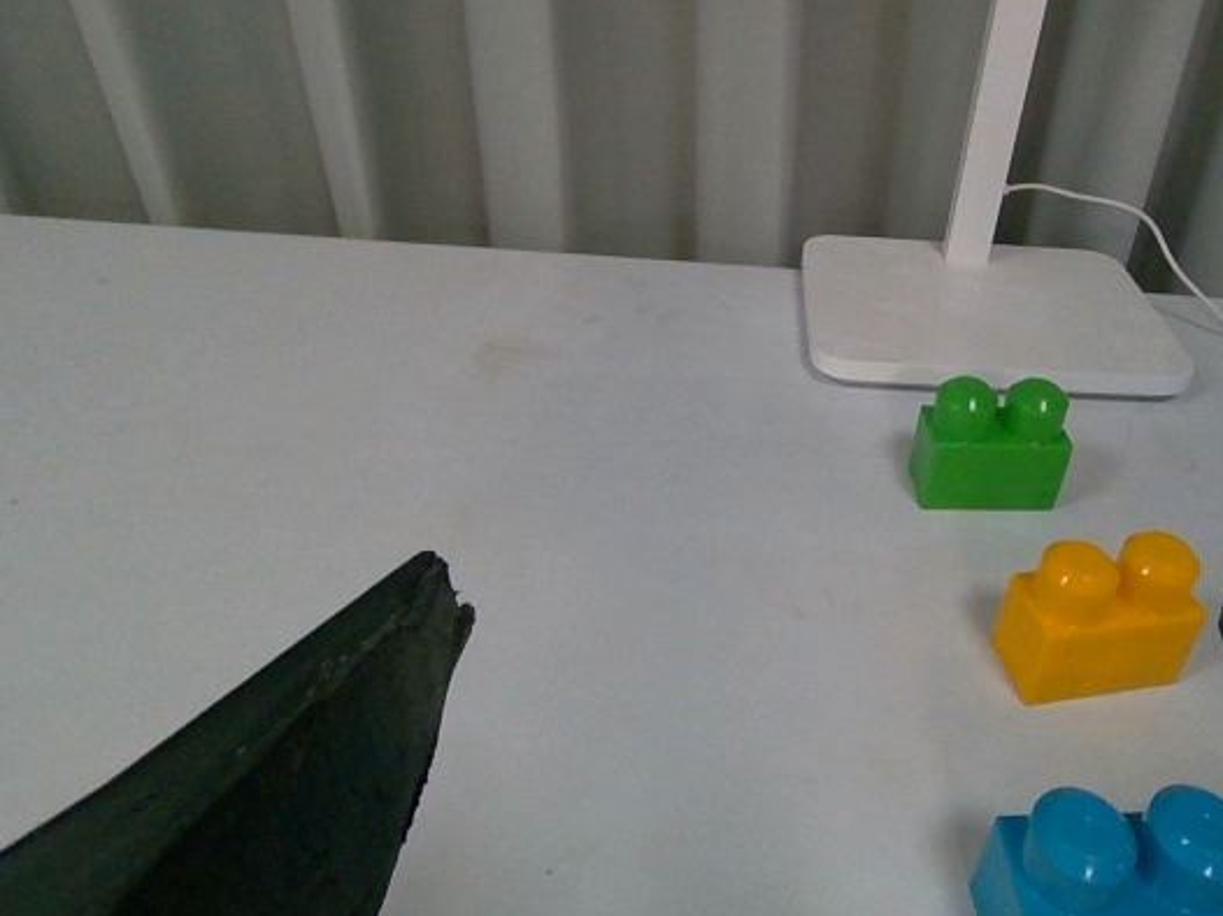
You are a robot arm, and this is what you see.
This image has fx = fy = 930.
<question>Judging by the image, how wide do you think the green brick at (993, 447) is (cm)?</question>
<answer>Best guess: 7.0 centimetres.</answer>
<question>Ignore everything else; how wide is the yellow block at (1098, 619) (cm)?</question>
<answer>Close to 7.2 centimetres.</answer>
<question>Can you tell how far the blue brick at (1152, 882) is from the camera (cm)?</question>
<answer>Estimated at 23.3 centimetres.</answer>
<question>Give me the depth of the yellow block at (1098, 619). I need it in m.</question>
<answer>Approximately 0.319 metres.</answer>
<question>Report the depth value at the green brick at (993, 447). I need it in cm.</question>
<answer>It's about 40.5 centimetres away.</answer>
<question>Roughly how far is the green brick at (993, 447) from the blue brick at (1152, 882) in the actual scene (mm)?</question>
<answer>~201 millimetres</answer>
